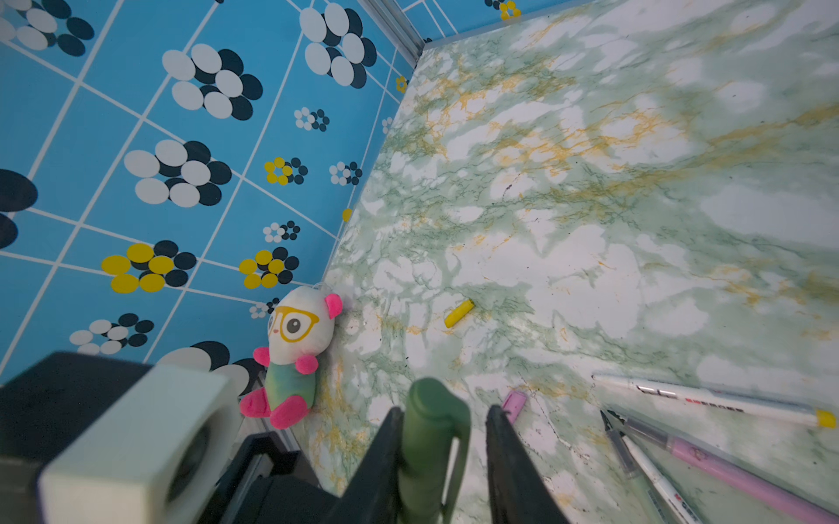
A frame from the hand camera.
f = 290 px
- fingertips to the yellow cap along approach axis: 21.8 centimeters
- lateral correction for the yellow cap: Right
